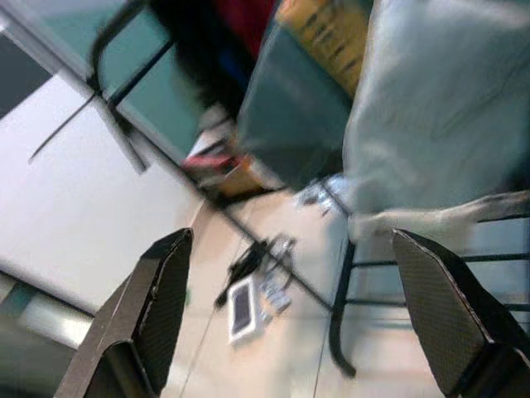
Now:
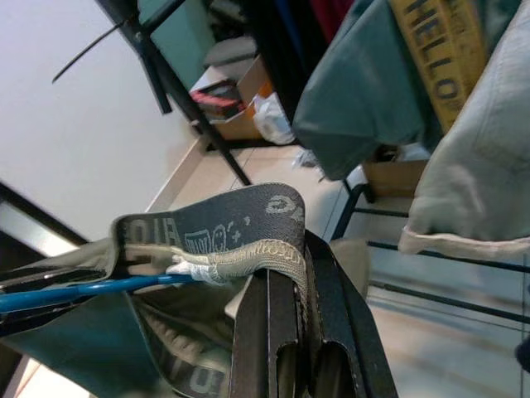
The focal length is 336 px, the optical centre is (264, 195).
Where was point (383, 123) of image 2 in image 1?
[319, 129]
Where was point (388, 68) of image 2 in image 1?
[305, 80]
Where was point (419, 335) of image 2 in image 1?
hidden
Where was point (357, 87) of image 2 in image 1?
[284, 102]
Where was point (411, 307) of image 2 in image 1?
hidden
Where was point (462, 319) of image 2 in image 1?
hidden
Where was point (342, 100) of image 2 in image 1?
[275, 117]
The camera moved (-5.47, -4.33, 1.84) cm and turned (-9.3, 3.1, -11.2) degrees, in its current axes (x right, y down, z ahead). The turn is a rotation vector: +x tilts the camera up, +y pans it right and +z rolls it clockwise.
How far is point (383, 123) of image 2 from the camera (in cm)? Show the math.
Same point in image 1: (319, 129)
Lens distortion: small
With the camera's turn undone = (319, 129) rotated by (9.3, -3.1, 11.2) degrees = (320, 82)
Disparity in x = 320 - 383 = -63 px
Pixels from centre = 320 - 264 = 56 px
Depth = (focal length * move right - pixels from centre * move ahead) / disparity = (336 * (-5.47) - 56 * 1.84) / (-63) = (-1837.92 - 103.04) / (-63) = -1940.96 / (-63) = 30.8 cm
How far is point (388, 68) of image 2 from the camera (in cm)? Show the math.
Same point in image 1: (305, 80)
Lens distortion: small
With the camera's turn undone = (305, 80) rotated by (9.3, -3.1, 11.2) degrees = (317, 26)
Disparity in x = 317 - 388 = -71 px
Pixels from centre = 317 - 264 = 53 px
Depth = (focal length * move right - pixels from centre * move ahead) / disparity = (336 * (-5.47) - 53 * 1.84) / (-71) = (-1837.92 - 97.52) / (-71) = -1935.44 / (-71) = 27.3 cm
